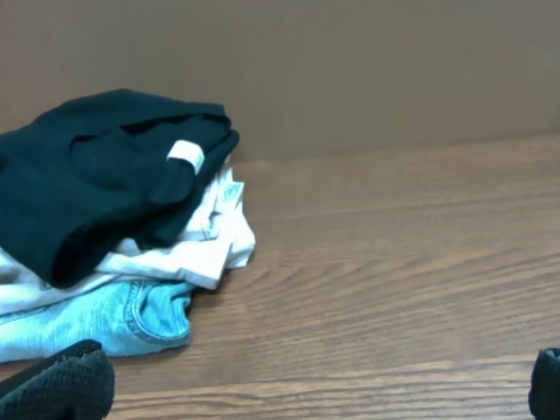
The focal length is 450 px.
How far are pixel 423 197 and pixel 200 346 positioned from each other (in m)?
0.287

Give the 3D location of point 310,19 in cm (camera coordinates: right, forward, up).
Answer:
(3.6, 52.0, 22.2)

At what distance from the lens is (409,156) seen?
1.923ft

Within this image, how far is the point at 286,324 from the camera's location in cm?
34.8

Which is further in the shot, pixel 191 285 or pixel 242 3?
pixel 242 3

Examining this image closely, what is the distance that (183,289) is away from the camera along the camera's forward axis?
14.01 inches

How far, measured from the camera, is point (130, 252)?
355 millimetres

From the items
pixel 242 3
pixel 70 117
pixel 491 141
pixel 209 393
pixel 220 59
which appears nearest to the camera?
pixel 209 393

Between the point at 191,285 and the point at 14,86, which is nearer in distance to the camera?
the point at 191,285

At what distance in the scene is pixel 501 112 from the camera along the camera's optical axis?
1.900ft

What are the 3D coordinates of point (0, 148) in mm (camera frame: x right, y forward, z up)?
(-237, 402, 53)

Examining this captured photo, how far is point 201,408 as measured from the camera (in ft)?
0.964

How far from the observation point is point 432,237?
420 mm

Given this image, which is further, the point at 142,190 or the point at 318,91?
the point at 318,91

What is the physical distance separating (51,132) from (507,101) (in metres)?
0.536

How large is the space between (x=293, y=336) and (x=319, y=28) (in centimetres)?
36.4

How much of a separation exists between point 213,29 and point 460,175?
339 mm

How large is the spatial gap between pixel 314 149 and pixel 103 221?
0.343 metres

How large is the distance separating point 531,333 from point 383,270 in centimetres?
12.8

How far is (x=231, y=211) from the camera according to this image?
45.2 centimetres

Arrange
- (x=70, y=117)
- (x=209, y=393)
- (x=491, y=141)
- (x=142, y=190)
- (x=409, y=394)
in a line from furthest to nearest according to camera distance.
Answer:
(x=491, y=141) → (x=70, y=117) → (x=142, y=190) → (x=209, y=393) → (x=409, y=394)

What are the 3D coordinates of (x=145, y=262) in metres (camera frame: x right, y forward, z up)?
(-0.102, 0.354, -0.040)

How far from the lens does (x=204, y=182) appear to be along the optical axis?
1.403 ft
